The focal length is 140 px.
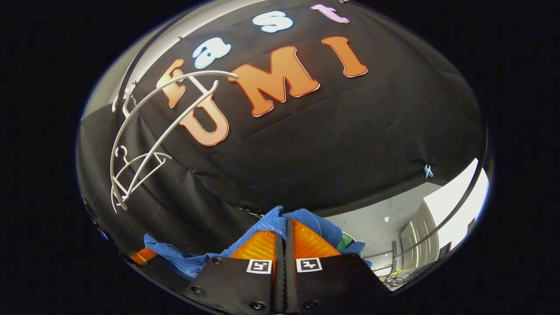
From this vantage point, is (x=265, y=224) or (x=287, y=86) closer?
(x=265, y=224)

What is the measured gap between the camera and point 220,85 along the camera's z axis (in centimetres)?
56.6

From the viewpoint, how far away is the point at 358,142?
71.4 centimetres

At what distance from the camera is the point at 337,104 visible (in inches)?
23.83

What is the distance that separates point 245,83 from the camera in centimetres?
56.4

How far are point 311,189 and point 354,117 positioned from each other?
1.946 feet

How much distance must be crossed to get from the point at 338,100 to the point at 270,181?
66.8 centimetres

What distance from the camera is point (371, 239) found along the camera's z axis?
0.772 meters

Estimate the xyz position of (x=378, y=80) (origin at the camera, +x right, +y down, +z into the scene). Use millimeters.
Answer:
(514, -481, 483)

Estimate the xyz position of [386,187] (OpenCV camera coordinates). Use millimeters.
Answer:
(882, 246, 908)

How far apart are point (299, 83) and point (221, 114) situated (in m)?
0.427

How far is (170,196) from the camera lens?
0.763 metres

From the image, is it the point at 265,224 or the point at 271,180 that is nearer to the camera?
the point at 265,224

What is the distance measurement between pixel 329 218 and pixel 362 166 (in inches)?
28.21

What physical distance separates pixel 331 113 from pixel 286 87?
0.870ft

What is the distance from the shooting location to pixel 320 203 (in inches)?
39.98

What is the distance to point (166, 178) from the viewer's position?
738 mm

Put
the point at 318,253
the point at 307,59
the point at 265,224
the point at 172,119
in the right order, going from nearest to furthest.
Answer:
the point at 318,253 → the point at 265,224 → the point at 307,59 → the point at 172,119

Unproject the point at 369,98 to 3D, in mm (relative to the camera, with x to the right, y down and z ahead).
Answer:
(464, -373, 556)

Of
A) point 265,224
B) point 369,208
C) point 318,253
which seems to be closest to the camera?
point 318,253

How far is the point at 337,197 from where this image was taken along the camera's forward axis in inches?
38.41

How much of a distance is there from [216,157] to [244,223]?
2.166 feet

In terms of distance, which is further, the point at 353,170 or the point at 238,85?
the point at 353,170
